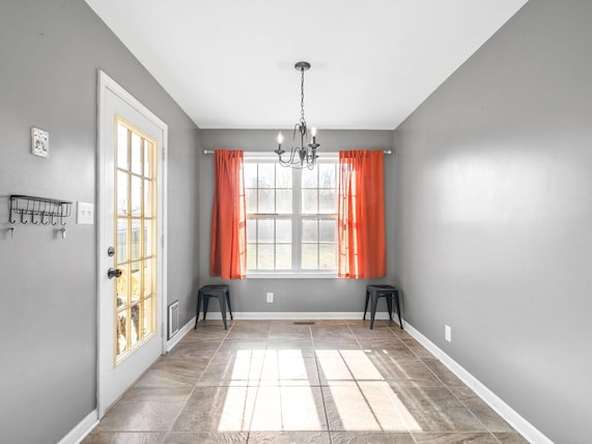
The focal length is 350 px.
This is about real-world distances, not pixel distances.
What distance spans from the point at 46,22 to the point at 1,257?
1169mm

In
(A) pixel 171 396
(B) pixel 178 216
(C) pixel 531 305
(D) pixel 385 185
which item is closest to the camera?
(C) pixel 531 305

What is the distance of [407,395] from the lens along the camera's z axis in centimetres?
261

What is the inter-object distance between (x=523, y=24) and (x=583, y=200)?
1.18 m

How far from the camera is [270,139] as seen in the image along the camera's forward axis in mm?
4720

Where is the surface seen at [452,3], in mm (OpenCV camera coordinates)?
(943, -1315, 2117)

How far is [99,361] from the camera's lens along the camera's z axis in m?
2.24

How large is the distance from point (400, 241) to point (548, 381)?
106 inches

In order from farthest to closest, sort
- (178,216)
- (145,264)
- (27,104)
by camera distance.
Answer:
(178,216) → (145,264) → (27,104)

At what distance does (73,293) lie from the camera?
1.98 m

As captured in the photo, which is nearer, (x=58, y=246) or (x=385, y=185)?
(x=58, y=246)

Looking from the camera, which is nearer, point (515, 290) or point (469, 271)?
point (515, 290)

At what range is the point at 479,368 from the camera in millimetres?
2609

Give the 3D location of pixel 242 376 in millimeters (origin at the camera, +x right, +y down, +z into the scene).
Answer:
(-451, 1290, 2951)

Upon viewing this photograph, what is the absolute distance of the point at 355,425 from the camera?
2.22 m

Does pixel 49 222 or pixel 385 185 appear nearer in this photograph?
pixel 49 222

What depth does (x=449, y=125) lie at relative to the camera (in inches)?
124

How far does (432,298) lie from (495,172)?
1.54 m

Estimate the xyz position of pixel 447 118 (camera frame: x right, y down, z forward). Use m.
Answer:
(1.37, -0.94, 3.19)

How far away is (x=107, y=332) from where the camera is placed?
7.63ft

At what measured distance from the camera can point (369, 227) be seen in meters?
4.67

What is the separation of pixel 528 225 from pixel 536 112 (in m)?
0.66

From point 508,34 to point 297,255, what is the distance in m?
3.30
